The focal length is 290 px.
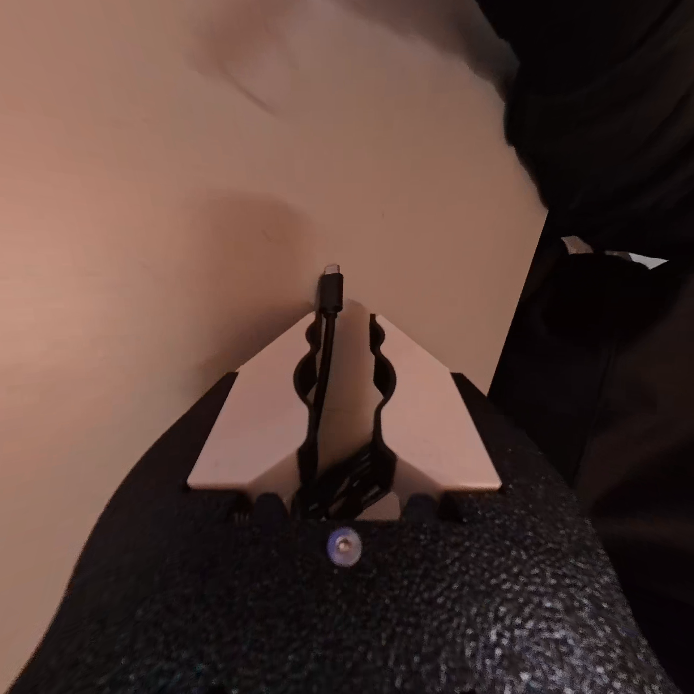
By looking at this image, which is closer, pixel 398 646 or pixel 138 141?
pixel 398 646

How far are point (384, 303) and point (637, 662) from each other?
6.48 inches

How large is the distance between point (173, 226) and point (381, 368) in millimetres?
102

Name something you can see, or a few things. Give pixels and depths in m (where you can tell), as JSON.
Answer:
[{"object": "dark sleeve", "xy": [600, 150], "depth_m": 0.209}, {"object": "tan table", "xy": [150, 225], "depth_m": 0.115}, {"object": "black cable", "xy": [324, 375]}]

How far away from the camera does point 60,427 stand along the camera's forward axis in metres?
0.11

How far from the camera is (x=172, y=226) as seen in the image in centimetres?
11.9

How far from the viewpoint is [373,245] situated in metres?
0.17

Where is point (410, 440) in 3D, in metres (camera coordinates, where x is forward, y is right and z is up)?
(0.073, 0.016, -0.023)

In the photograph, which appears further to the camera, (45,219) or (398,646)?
(45,219)

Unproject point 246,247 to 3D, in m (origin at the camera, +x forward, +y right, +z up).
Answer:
(0.136, -0.047, 0.047)

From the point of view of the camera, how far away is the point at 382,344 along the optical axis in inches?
4.32

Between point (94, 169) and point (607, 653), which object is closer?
point (607, 653)

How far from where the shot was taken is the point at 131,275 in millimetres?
115

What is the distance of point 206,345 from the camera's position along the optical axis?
0.14 m

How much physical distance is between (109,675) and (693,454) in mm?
376

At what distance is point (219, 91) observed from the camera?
11.8 cm

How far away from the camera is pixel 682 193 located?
0.25 m

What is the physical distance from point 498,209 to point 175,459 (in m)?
0.27
